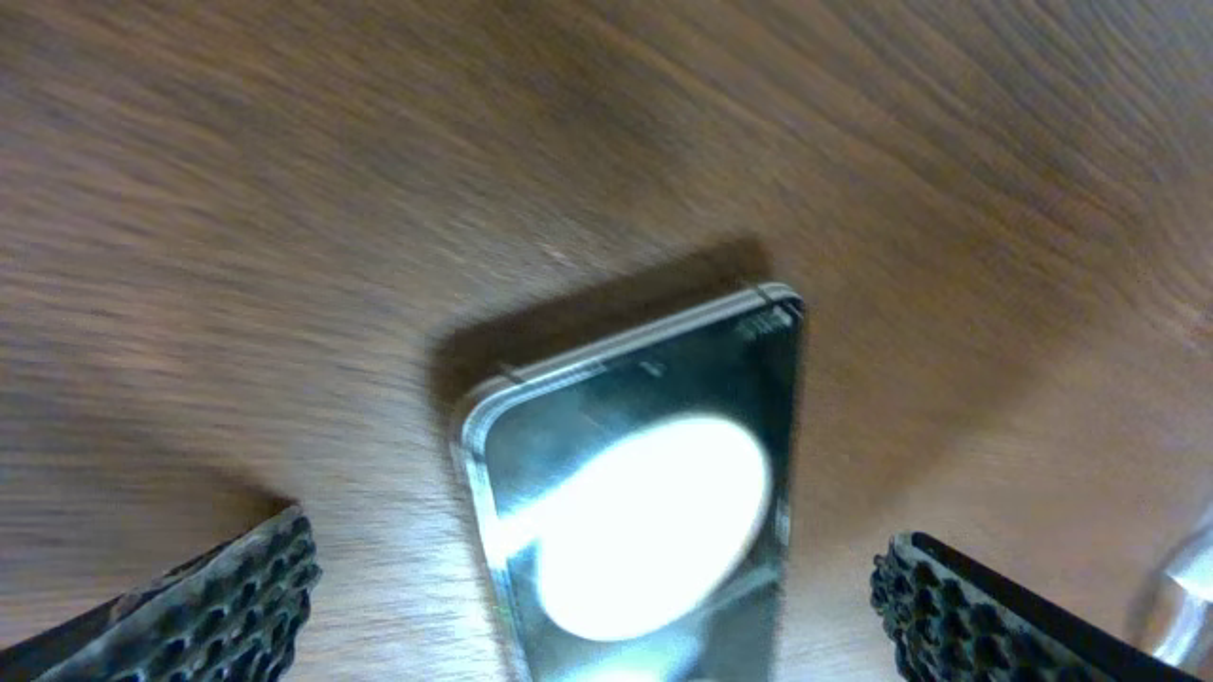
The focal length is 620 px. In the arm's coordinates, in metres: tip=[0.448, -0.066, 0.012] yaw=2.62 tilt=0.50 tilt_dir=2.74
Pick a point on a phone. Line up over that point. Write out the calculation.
Phone: pixel (620, 442)
Going straight down, the gripper lands at: (547, 486)
Error right in the picture: about 0.015 m
Error up in the picture: about 0.005 m
Picture right, in the arm's axes = (cos(yaw), sin(yaw)) = (cos(2.62), sin(2.62)) = (-0.867, 0.498)
Picture up, in the arm's axes = (-sin(yaw), cos(yaw)) = (-0.498, -0.867)
Move = error right * picture right + error up * picture up = 0.015 * (-0.867, 0.498) + 0.005 * (-0.498, -0.867) = (-0.015, 0.003) m
Target = tip + move = (0.448, -0.066) + (-0.015, 0.003) = (0.433, -0.063) m
Length of the move = sqrt((-0.015)^2 + 0.003^2) = 0.015 m
Lined up to begin with (within 0.02 m)? 0.015 < 0.02, so yes
